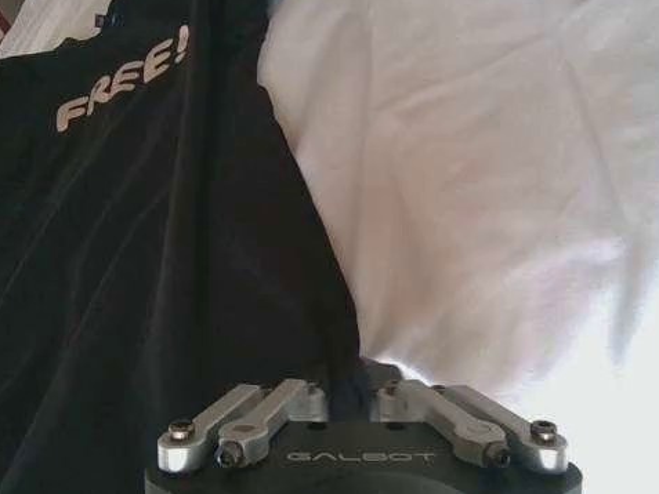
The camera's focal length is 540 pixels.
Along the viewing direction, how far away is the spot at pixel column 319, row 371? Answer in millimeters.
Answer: 217 mm.
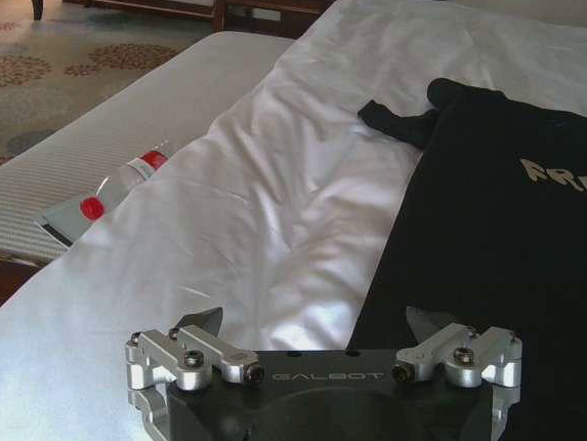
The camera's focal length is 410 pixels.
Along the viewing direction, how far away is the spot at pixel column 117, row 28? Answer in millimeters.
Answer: 3140 mm.
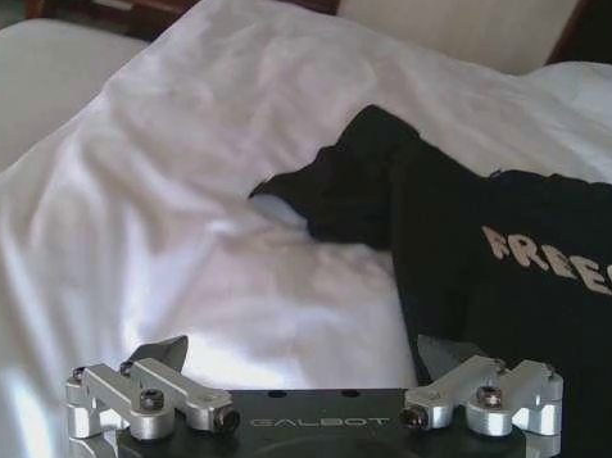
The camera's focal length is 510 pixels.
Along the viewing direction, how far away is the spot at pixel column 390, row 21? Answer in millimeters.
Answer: 3336 mm.
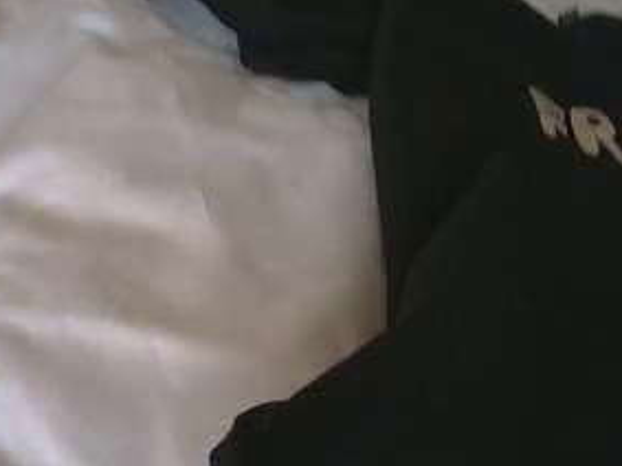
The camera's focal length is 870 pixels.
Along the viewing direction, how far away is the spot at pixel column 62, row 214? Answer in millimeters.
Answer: 330 mm.
